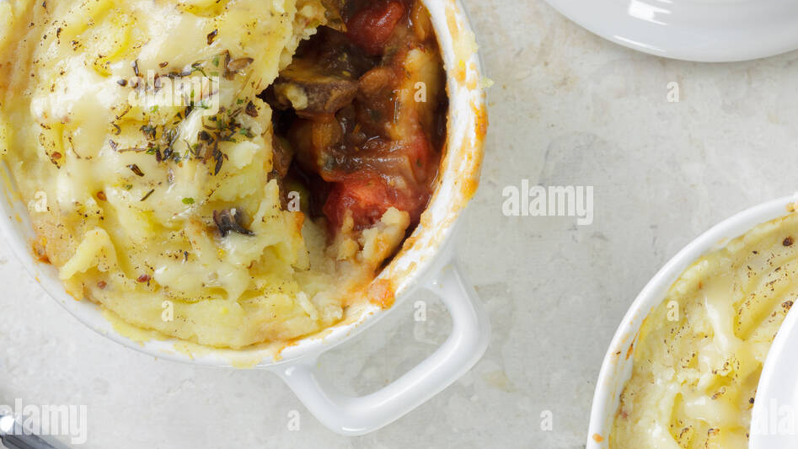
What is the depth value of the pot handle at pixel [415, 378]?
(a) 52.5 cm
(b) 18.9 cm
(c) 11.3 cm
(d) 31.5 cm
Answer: d
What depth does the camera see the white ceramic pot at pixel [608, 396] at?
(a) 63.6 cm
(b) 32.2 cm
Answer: b
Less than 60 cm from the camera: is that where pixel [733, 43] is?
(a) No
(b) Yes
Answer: b
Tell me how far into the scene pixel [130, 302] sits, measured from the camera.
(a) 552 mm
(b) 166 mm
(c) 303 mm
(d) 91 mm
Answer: c
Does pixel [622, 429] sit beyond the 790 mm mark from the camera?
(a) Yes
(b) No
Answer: b
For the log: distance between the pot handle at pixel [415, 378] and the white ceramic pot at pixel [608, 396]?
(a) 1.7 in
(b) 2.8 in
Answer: a
